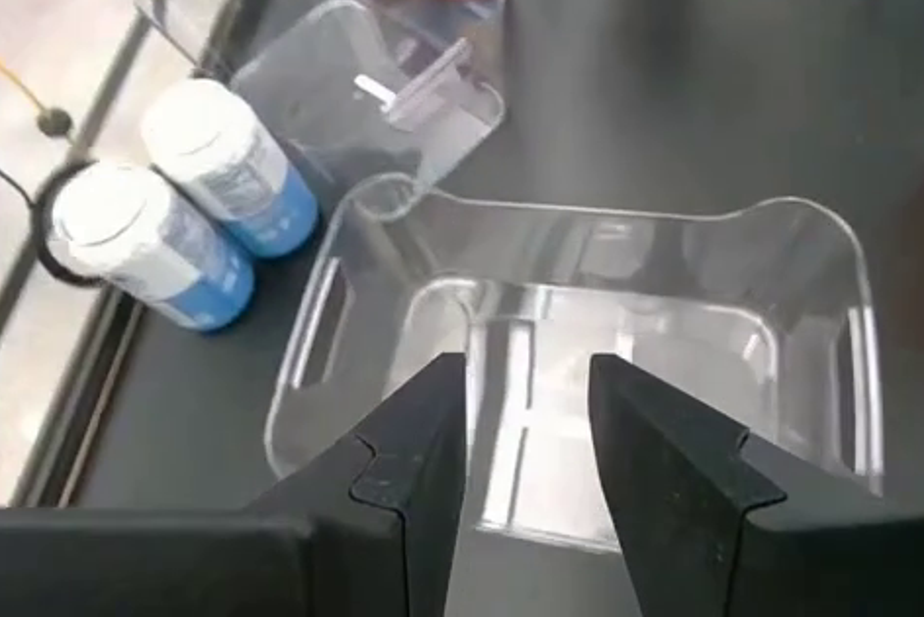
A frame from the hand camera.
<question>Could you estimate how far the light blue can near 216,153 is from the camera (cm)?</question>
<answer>36.4</answer>
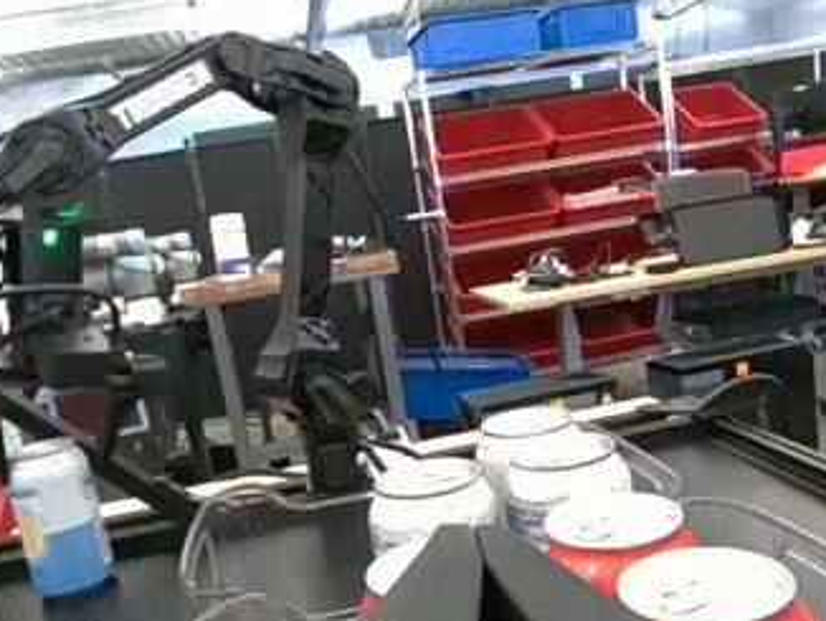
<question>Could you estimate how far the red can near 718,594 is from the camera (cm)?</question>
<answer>25.5</answer>
